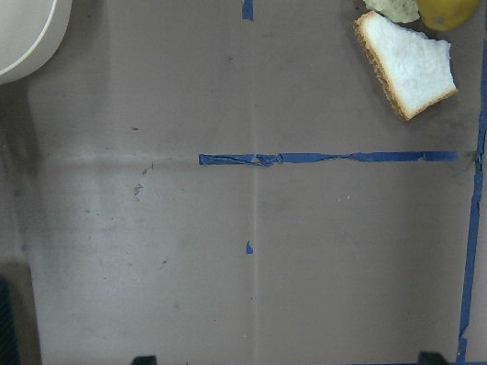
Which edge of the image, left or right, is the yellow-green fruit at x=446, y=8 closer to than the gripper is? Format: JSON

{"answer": "right"}

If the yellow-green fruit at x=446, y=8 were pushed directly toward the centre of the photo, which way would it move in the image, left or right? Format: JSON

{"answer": "left"}

